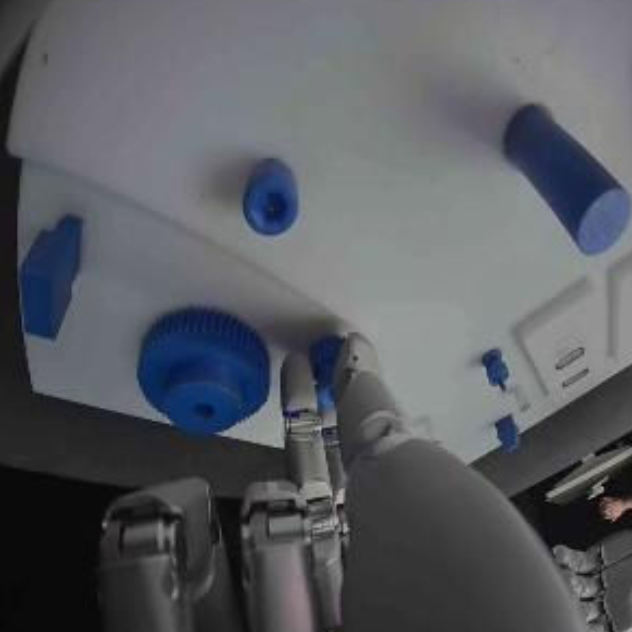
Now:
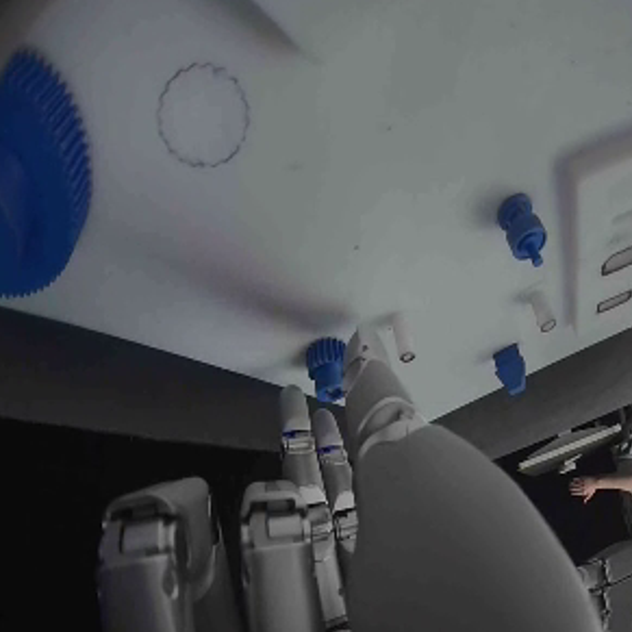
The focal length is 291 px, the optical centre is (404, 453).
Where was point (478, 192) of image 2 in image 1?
[467, 356]
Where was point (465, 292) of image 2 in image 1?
[468, 398]
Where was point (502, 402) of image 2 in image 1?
[505, 455]
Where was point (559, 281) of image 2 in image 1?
[531, 377]
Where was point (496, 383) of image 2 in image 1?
[496, 443]
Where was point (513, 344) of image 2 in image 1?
[508, 415]
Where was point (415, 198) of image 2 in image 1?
[433, 368]
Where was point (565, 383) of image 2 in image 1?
[562, 427]
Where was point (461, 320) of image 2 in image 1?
[467, 412]
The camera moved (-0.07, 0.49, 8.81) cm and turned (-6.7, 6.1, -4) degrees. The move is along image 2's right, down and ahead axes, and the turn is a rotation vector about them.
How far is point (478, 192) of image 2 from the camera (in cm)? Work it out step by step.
In image 1: (467, 356)
Lens distortion: too large to triangulate
Depth by eye ≈ 8.2 cm
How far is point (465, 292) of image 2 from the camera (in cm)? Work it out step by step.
In image 1: (468, 398)
Lens distortion: too large to triangulate
Depth by eye ≈ 12.8 cm
